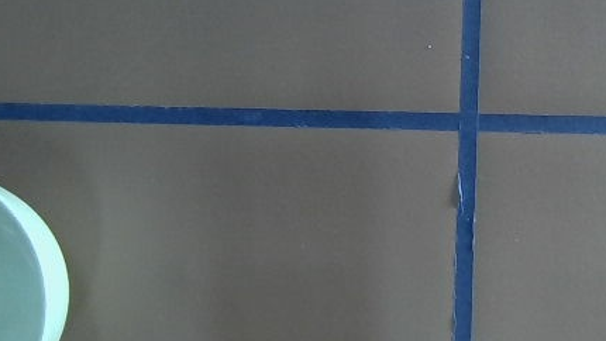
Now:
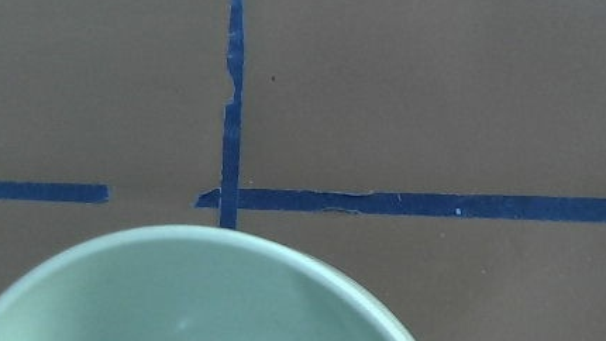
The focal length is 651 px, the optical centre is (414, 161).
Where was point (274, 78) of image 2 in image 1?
out of view
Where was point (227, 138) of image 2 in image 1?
out of view
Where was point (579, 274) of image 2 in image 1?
[46, 158]
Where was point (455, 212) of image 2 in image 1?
out of view
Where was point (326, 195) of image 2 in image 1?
out of view
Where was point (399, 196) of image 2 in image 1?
out of view
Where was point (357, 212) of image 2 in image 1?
out of view
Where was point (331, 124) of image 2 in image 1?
out of view
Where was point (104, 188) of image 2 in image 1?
out of view
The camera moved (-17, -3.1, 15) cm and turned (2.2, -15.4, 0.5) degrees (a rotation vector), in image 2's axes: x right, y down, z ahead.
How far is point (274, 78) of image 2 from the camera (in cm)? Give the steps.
Same point in image 1: out of view, so can't triangulate
Depth ≈ 30.9 cm
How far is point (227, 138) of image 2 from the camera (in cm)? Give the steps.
Same point in image 1: out of view, so can't triangulate
Depth ≈ 31.4 cm
